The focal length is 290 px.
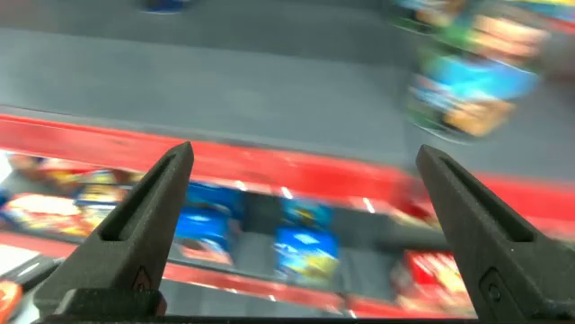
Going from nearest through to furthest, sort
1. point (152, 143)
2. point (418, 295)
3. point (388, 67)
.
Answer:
point (152, 143)
point (388, 67)
point (418, 295)

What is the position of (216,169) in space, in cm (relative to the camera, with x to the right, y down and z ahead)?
(-6.4, 0.8, 27.0)

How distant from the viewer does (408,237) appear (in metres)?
0.608

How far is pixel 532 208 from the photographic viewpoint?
0.250 metres

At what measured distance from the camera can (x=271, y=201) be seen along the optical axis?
2.127 feet

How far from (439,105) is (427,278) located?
1.115 ft

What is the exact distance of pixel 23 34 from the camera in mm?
352

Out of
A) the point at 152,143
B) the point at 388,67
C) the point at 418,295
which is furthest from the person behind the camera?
the point at 418,295

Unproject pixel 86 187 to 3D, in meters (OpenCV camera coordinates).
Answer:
(-0.359, 0.048, 0.525)

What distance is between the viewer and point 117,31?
0.360 m

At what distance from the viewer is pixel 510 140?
268 millimetres

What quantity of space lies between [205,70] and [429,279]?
0.455 meters

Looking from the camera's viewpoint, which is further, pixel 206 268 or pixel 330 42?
pixel 206 268

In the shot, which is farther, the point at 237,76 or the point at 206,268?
the point at 206,268

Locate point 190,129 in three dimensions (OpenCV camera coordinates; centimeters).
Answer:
(-8.8, -2.9, 27.1)

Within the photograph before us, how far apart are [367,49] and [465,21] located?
152 millimetres

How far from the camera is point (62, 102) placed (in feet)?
0.946

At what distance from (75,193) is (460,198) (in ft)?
2.170

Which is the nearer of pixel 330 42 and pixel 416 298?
pixel 330 42

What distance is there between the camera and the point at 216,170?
27.0 cm

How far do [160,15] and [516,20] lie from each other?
38.2 centimetres

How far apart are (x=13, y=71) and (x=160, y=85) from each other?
0.160m

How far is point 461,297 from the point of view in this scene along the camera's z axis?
47.3 centimetres
